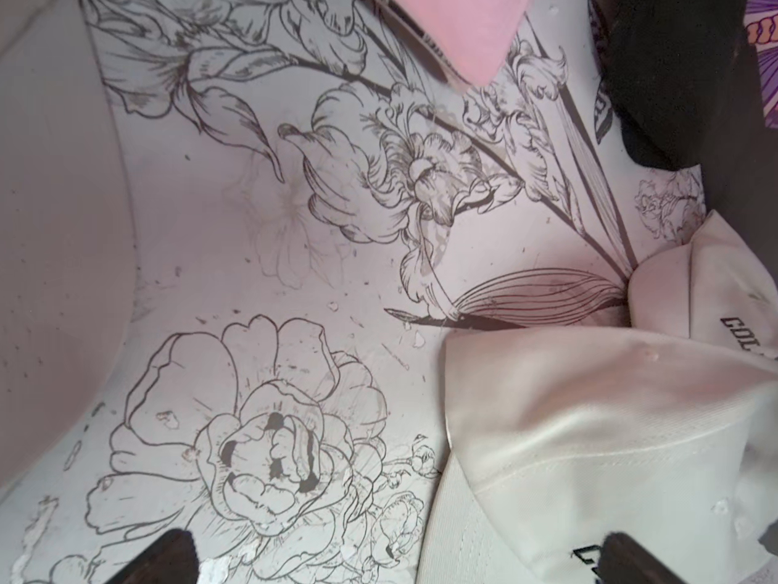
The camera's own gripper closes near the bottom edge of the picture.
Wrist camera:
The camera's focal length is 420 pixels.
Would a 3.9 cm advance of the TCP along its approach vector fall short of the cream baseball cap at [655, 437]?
yes
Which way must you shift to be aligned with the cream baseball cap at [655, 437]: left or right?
right
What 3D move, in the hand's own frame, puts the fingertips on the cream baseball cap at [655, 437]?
10.2 cm to the right / 2.6 cm down / 6.6 cm forward
